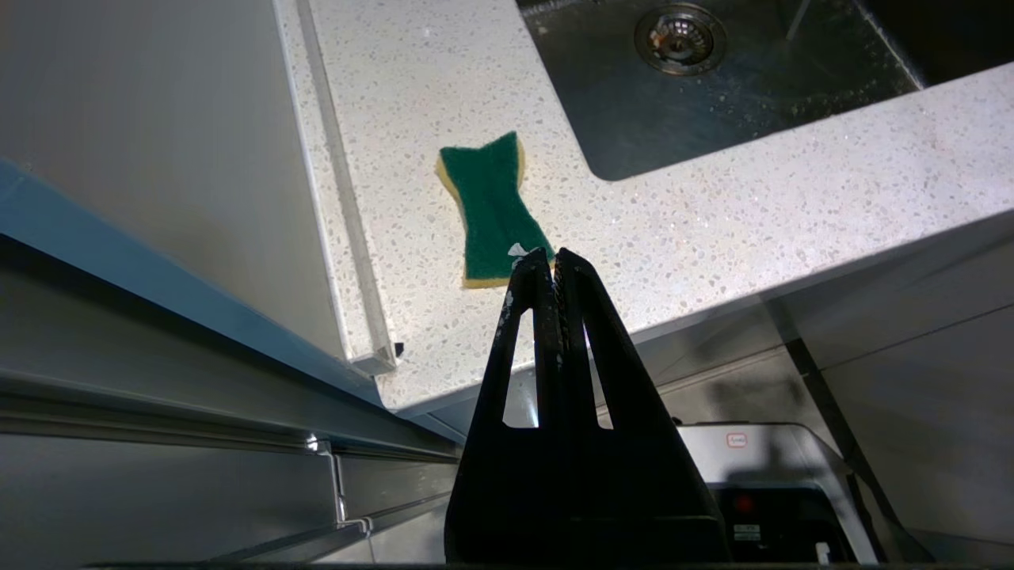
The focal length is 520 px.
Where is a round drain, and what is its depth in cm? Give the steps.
Position in the image: (677, 34)
Edge pixels: (635, 39), (726, 39)
Size in the image = 726 - 635 = 91 px
True size ≈ 11.7 cm
Distance = focal length × true size / size in the image = 520 × 11.7 / 91 = 66.9 cm
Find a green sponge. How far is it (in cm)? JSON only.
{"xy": [477, 171], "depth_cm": 34.0}
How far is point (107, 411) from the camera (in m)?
0.159
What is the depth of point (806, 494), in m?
0.825
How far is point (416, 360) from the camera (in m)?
0.306
